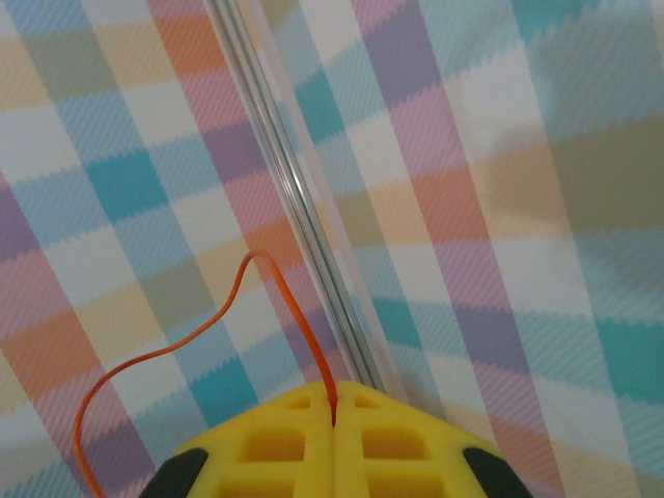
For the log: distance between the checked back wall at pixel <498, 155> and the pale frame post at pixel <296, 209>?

It comes to 37.6 centimetres.

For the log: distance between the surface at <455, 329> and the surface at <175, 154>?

It comes to 48.0 centimetres.

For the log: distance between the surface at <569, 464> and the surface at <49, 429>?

It comes to 65.1 centimetres.

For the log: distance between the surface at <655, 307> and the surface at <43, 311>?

It comes to 67.0 centimetres.

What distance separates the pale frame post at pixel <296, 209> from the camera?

Estimated at 70.3 centimetres.

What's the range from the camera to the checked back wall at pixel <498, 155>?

40.0 centimetres.

